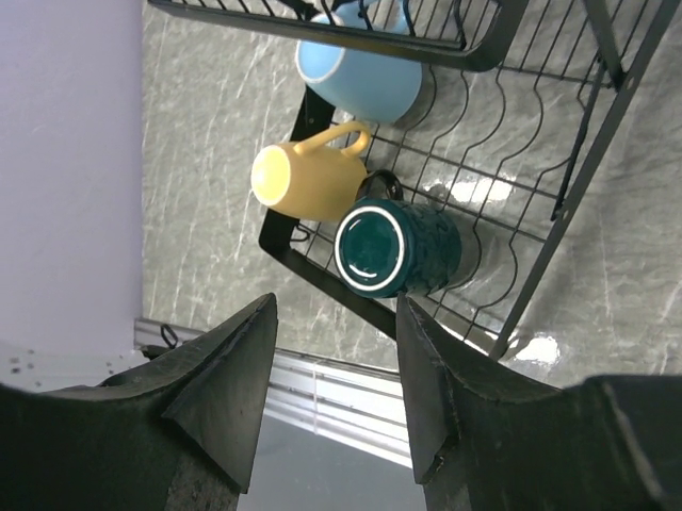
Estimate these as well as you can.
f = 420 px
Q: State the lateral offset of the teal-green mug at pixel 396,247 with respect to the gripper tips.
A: right 4.1 cm
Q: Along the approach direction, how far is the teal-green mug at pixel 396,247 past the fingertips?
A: 13.1 cm
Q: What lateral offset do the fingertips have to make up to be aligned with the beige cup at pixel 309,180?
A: left 3.4 cm
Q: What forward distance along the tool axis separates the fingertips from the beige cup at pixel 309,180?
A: 22.0 cm
